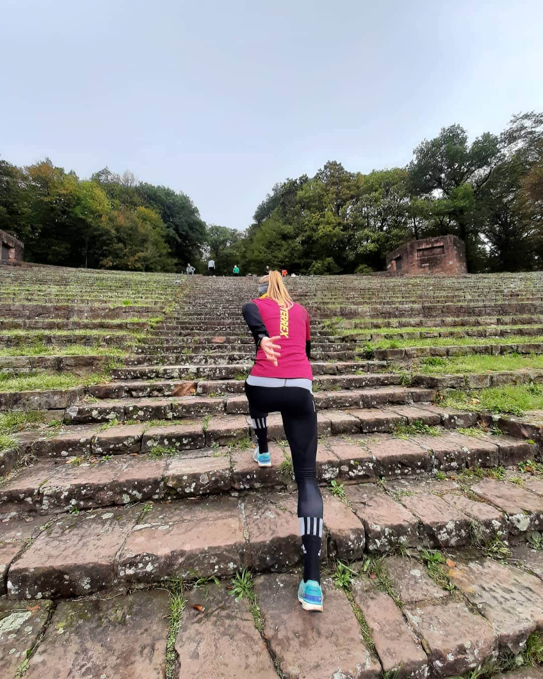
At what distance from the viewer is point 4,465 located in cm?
204

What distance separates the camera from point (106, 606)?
4.52ft

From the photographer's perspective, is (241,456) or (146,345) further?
(146,345)

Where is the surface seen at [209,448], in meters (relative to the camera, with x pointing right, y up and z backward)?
(-0.54, -0.95, -2.45)

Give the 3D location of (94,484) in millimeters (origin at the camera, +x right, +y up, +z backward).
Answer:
(-1184, -969, -1877)

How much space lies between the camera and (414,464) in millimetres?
2236

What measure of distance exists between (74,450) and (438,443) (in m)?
3.07

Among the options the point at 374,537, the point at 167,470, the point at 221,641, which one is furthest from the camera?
the point at 167,470

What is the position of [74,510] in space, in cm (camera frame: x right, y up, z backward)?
(-129, -112, -184)

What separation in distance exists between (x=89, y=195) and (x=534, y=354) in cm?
3118

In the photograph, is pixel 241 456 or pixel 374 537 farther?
pixel 241 456

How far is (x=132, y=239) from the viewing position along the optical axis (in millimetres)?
24266

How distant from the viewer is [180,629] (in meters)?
1.27

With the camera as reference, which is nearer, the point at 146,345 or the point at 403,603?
the point at 403,603

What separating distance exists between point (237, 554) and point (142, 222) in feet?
96.9

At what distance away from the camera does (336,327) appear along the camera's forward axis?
5.96 metres

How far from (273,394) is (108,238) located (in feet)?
88.8

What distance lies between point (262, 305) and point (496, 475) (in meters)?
2.30

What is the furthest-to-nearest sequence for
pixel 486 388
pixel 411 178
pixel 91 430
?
pixel 411 178
pixel 486 388
pixel 91 430

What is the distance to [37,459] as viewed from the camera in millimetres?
2234

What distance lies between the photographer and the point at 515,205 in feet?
66.5

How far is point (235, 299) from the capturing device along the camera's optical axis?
366 inches

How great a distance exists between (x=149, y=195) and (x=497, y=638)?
3800 cm
